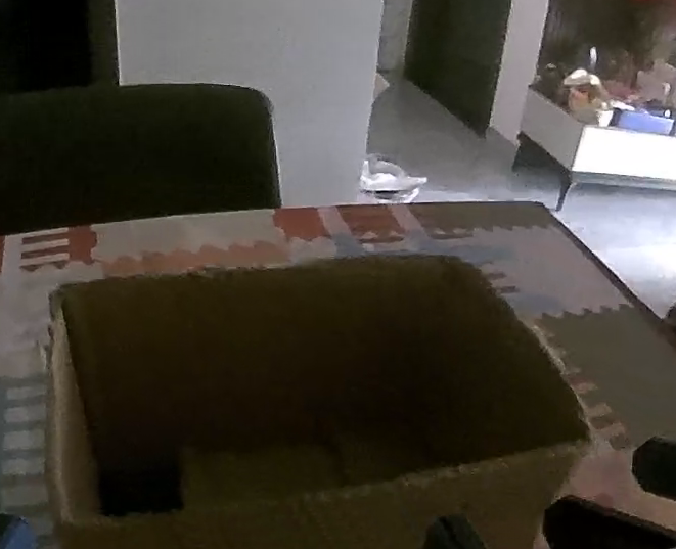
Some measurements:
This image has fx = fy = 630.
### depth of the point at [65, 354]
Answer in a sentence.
Relative to the camera, the point at [65, 354] sits at a depth of 287 millimeters.

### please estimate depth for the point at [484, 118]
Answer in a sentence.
The camera depth at the point at [484, 118] is 3004 millimeters.

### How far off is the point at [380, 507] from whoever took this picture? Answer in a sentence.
The distance from the camera to the point at [380, 507] comes out to 229 millimeters.

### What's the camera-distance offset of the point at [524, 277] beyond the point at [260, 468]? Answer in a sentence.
Along the optical axis, the point at [524, 277] lies beyond the point at [260, 468] by 255 millimeters.

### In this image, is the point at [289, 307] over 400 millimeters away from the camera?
no

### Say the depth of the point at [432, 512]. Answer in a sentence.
The distance from the camera to the point at [432, 512] is 243 millimeters.

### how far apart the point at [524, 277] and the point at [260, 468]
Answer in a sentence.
The distance from the point at [524, 277] to the point at [260, 468] is 376 millimeters.

